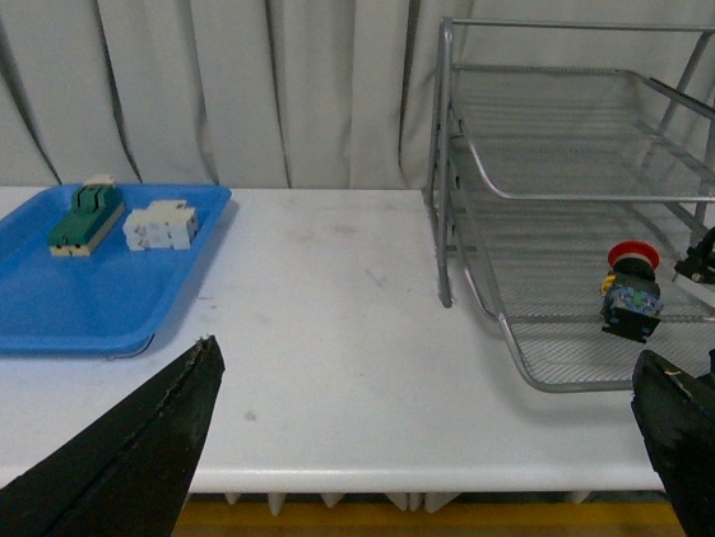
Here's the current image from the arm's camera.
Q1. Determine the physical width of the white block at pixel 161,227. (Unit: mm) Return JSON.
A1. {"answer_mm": 83}

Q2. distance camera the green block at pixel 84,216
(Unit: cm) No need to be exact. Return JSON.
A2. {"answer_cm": 63}

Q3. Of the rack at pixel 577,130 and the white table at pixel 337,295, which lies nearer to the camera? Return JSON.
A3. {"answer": "white table"}

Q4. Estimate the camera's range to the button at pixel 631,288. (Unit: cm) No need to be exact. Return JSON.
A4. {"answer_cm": 38}

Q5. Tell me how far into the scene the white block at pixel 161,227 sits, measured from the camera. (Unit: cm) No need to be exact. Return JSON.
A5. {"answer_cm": 60}

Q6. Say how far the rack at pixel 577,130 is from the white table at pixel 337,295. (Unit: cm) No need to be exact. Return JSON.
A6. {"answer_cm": 38}

